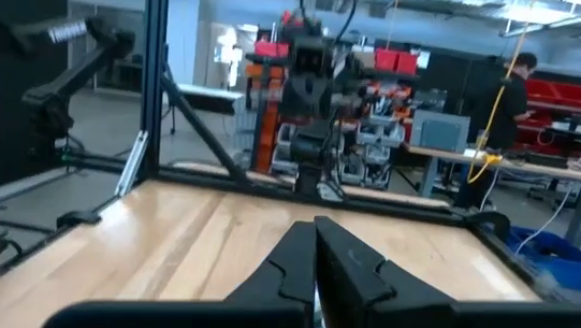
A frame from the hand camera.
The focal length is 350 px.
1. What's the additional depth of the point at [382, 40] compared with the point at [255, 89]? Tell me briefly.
Estimated 3.98 m.
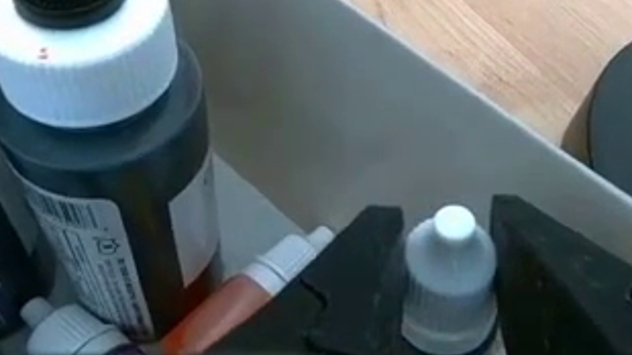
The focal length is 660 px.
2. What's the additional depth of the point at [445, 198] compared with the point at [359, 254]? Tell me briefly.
Estimated 0.06 m.
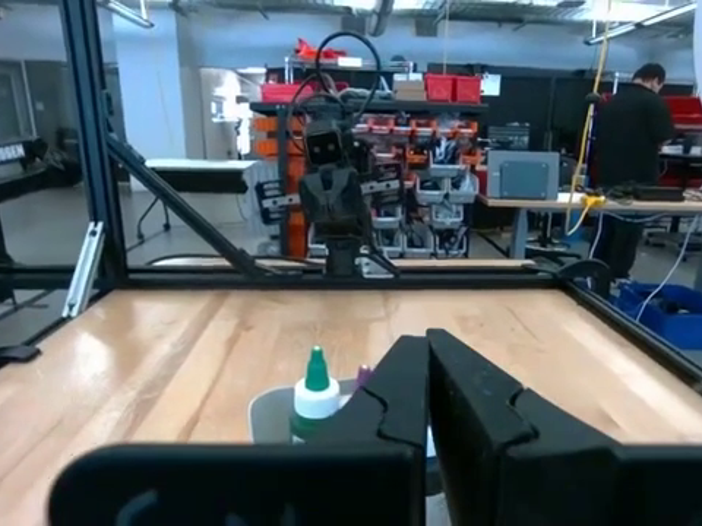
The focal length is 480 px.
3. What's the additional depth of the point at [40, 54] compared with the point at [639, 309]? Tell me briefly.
Estimated 1.80 m.
